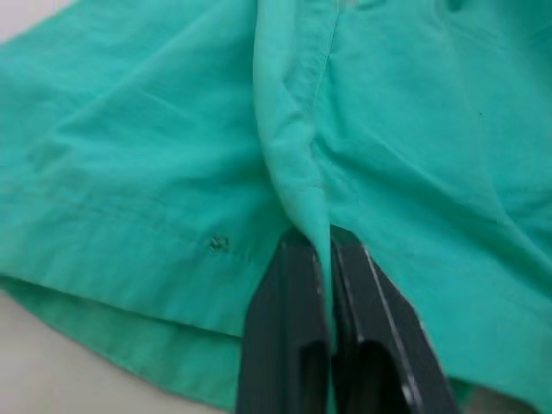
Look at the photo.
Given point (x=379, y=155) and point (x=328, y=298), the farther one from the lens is point (x=379, y=155).
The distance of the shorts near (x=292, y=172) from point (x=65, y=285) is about 0.064 meters.
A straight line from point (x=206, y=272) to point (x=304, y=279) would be 0.035 meters long.
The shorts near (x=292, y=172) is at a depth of 0.083 meters.
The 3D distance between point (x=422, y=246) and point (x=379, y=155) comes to 0.031 meters.
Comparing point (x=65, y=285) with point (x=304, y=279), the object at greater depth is point (x=65, y=285).
